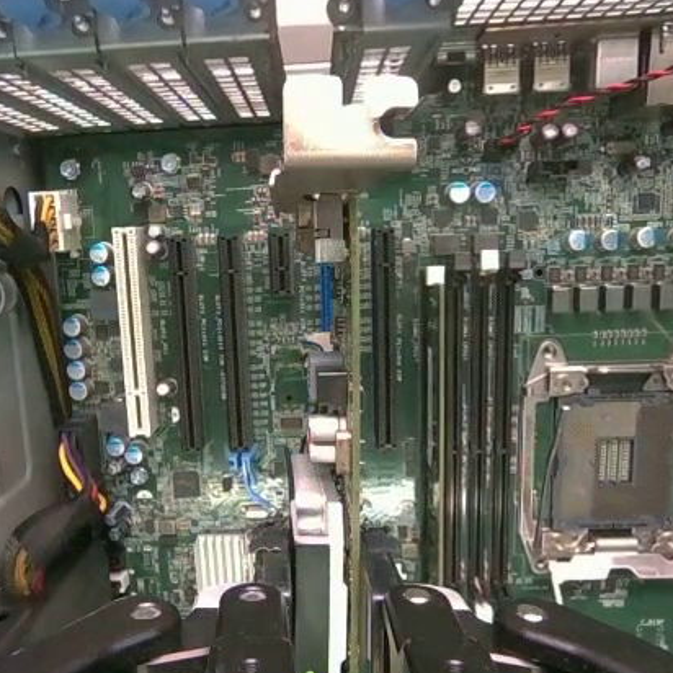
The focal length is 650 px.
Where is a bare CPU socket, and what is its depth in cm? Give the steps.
Location: (615, 461)
Opposite edges: (613, 528), (621, 398)
Size in the image = √((621 - 613)² + (528 - 398)²) = 130 px
Physical size ≈ 5.7 cm
Distance from the camera = focal length × physical size / size in the image = 650 × 5.7 / 130 = 28.5 cm
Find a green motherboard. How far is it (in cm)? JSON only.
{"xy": [575, 231], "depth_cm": 24.9}
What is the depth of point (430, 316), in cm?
26.1
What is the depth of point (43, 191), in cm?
24.0
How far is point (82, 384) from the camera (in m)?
0.27
